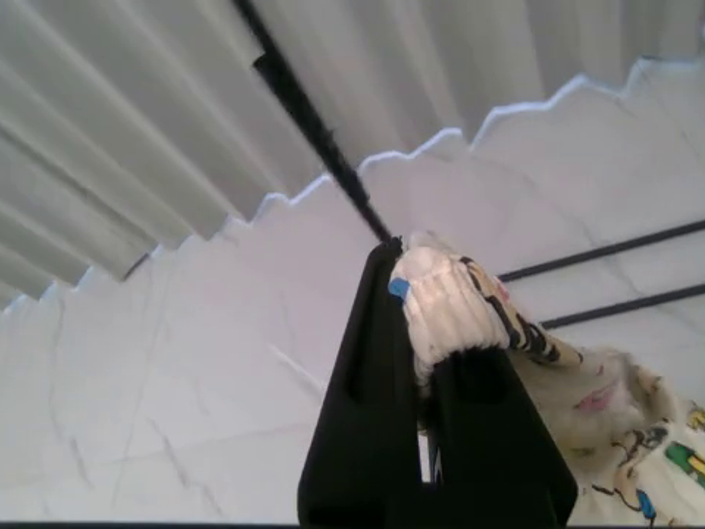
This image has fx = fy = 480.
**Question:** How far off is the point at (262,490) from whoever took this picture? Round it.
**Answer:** 4 feet

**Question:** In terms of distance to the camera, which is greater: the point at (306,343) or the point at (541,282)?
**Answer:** the point at (306,343)

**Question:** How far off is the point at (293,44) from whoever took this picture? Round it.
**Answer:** 4 feet

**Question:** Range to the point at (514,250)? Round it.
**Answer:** 4 feet

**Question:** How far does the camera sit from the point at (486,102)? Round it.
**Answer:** 5 feet

